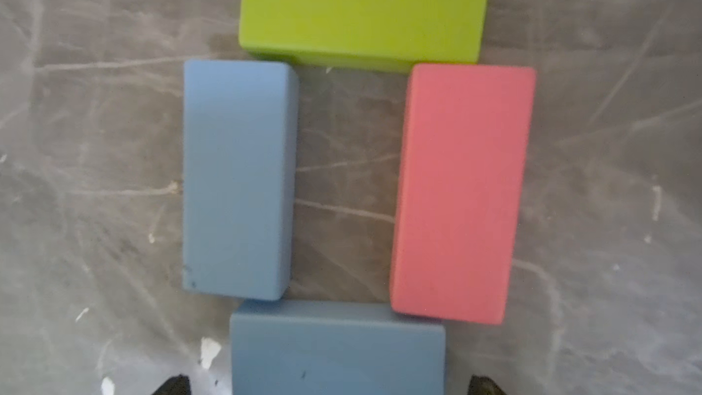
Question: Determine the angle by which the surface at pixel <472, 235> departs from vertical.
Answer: Around 89°.

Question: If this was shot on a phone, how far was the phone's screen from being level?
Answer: Around 6°.

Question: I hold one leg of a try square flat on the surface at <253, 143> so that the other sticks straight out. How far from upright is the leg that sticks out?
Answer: Around 0°.

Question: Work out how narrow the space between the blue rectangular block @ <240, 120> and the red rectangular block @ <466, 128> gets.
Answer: Around 3 centimetres.

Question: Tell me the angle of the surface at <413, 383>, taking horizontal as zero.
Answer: Around 2°.

